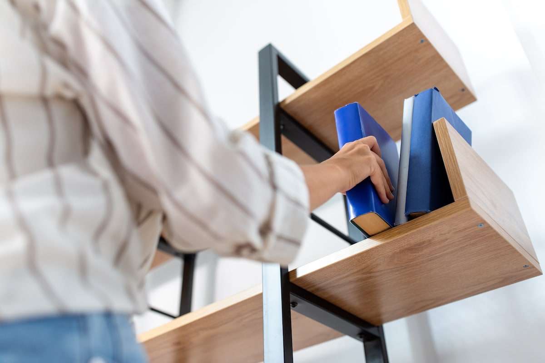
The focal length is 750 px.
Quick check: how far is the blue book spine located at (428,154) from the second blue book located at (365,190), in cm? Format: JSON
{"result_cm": 12.8}

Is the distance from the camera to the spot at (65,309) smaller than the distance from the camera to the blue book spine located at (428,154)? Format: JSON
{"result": true}

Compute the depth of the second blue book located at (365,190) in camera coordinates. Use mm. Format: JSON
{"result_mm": 1226}

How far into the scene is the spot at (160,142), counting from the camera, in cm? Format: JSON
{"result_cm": 89.0}

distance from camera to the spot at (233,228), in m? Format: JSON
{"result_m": 0.902}

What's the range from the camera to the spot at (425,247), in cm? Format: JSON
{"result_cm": 124.9}

